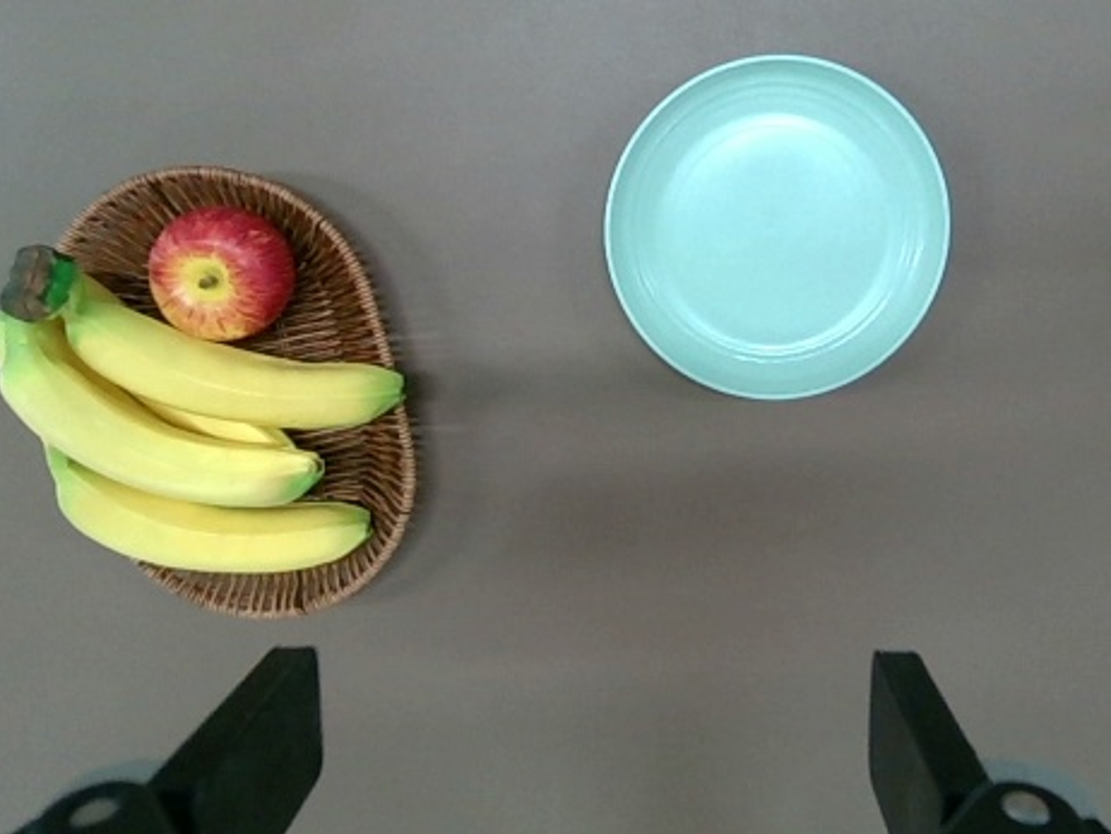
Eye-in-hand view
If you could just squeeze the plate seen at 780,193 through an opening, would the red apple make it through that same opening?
yes

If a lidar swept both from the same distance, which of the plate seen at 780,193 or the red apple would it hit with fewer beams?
the red apple

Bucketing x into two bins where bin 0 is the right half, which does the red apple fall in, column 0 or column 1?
column 1

